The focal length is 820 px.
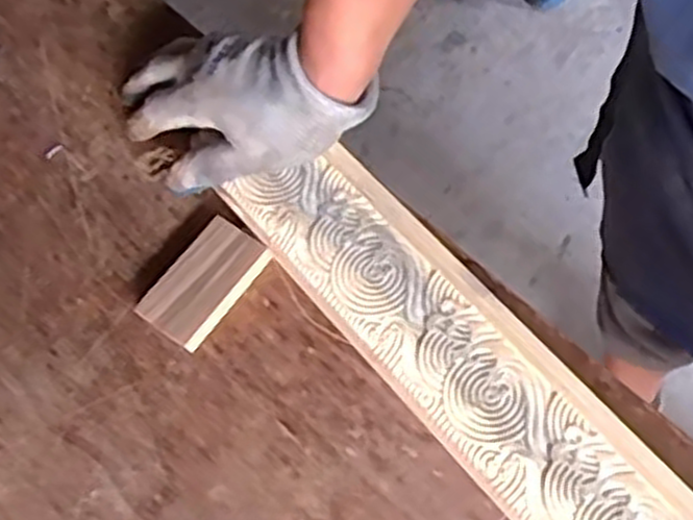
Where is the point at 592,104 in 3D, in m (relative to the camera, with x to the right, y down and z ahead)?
(0.463, -0.292, 1.482)

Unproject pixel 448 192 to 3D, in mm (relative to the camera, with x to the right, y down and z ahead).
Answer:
(183, -120, 1428)

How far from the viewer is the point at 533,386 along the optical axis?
0.473m

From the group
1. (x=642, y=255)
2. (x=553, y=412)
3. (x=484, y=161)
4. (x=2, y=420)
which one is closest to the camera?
(x=553, y=412)

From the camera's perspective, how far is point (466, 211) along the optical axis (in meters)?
1.414

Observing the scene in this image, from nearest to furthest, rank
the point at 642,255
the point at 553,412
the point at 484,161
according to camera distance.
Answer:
the point at 553,412 < the point at 642,255 < the point at 484,161

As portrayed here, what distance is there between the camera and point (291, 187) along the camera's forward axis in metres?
0.551

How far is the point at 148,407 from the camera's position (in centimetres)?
53.6

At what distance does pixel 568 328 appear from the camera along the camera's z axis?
1284 millimetres

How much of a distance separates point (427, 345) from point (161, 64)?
268 millimetres

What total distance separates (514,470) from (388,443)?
8.2 cm

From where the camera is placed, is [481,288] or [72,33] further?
[72,33]

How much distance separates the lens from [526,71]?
5.031 feet

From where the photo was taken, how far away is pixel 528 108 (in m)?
1.487

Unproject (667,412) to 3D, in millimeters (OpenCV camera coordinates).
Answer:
(492, 233, 1211)

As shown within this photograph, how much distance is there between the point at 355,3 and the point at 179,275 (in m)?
0.209

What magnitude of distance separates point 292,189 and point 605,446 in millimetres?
256

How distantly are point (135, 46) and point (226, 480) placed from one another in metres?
0.332

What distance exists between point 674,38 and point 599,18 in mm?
1389

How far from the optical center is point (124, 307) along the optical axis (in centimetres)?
56.5

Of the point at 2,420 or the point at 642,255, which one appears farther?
the point at 642,255

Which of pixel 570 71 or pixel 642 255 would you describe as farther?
pixel 570 71

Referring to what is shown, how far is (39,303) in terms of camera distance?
579mm
